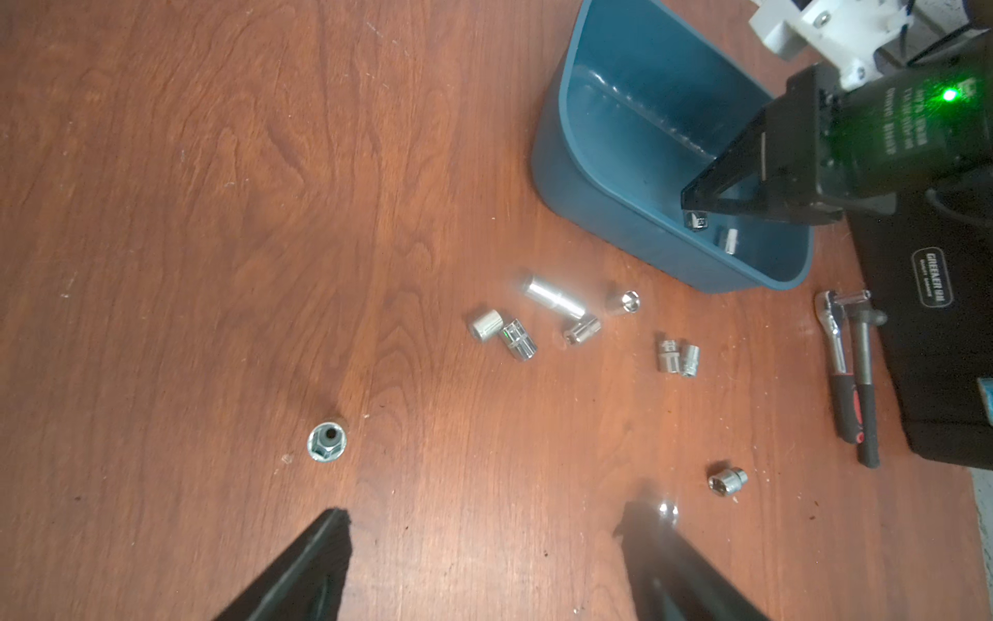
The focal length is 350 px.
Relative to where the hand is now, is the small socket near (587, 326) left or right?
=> Looks like right.
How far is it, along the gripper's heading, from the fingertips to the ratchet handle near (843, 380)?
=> Looks like 22.8 cm.
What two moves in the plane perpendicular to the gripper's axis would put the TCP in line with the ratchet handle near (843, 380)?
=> The gripper should go 36.5 cm right and 13.0 cm down.
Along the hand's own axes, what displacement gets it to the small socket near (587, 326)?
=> The TCP reaches the small socket near (587, 326) after a tool-frame translation of 7.3 cm right, 3.7 cm down and 16.7 cm forward.
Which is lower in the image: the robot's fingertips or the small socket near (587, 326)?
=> In the image, the robot's fingertips appear lower than the small socket near (587, 326).
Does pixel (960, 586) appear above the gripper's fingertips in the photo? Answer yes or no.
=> No.
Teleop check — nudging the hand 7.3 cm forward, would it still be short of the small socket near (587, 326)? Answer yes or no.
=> yes
